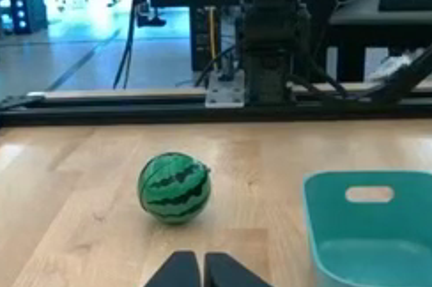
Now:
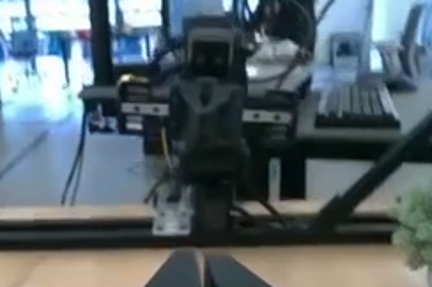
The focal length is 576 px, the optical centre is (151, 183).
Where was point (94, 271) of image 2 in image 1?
[144, 142]
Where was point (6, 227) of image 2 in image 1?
[55, 104]
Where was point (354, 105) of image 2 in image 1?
out of view
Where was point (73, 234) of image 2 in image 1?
[122, 109]
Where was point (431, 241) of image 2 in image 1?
out of view
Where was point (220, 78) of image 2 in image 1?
out of view
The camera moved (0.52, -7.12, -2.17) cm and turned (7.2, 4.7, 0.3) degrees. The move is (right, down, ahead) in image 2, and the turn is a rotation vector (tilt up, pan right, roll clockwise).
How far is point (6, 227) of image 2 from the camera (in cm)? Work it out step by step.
In image 1: (55, 104)
Lens distortion: small
With the camera's turn undone = (55, 104) rotated by (-7.2, -4.7, -0.3) degrees = (6, 177)
Parallax in y = 177 - 227 = -50 px
Pixels from centre = 177 - 183 = -6 px
Depth = (focal length * move down - pixels from centre * move ahead) / parallax = (576 * (-7.12) - (-6) * (-2.17)) / (-50) = (-4101.12 - 13.02) / (-50) = -4114.14 / (-50) = 82.3 cm
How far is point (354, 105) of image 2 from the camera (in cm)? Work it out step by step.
In image 1: out of view, so can't triangulate
Depth by eye ~ 117.9 cm
